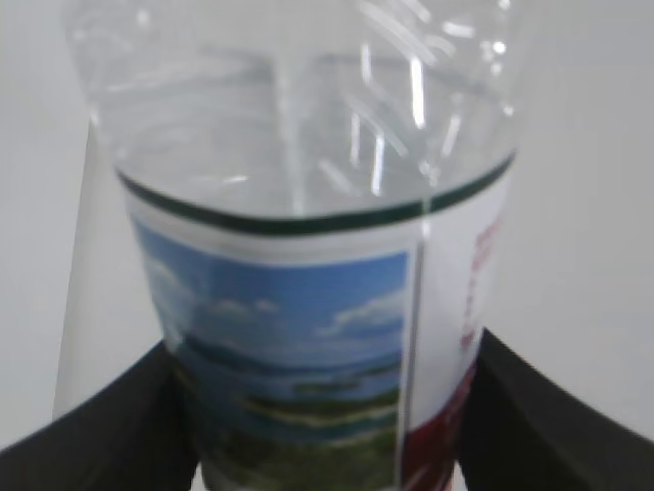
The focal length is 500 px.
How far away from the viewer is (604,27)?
28.5cm

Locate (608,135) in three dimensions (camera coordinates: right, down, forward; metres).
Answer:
(0.154, -0.050, 0.280)

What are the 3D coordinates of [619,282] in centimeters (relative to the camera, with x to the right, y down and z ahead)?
(15.6, 3.0, 27.2)

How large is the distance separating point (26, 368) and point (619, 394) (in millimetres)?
413

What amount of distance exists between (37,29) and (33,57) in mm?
28

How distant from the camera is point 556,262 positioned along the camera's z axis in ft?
0.924

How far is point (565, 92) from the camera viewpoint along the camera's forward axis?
0.290 metres

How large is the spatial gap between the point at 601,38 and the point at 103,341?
383mm

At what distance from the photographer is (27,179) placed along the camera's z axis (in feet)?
1.340

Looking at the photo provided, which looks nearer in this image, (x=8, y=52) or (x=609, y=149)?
(x=609, y=149)

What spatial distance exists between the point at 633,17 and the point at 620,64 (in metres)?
0.027

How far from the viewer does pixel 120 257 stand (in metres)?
0.377

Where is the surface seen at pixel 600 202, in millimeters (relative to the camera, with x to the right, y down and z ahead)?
(149, -14, 278)

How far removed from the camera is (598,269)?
0.276 metres

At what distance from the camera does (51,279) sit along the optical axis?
412mm

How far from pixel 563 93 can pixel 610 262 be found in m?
0.099

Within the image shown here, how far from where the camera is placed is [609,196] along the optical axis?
0.908 feet

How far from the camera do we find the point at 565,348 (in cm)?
27.7

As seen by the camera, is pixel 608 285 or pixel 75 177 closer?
pixel 608 285

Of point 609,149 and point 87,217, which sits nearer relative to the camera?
point 609,149

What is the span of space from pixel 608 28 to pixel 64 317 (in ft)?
1.346
